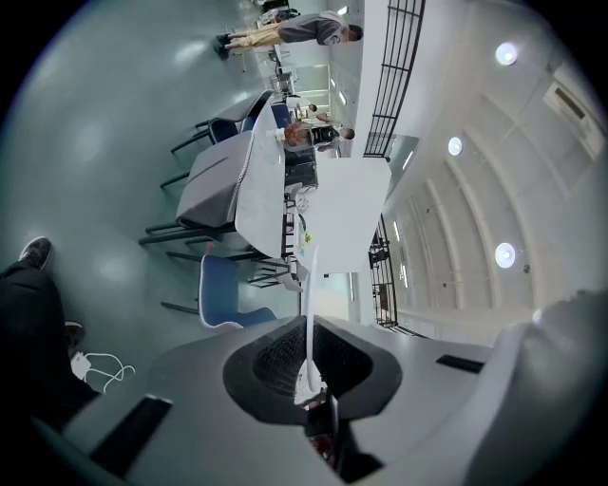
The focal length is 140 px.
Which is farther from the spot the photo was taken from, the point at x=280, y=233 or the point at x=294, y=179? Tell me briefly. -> The farther one is the point at x=294, y=179.
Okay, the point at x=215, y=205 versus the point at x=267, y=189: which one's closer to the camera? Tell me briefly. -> The closer one is the point at x=215, y=205.
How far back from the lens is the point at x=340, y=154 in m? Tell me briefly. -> Maybe 5.42 metres.
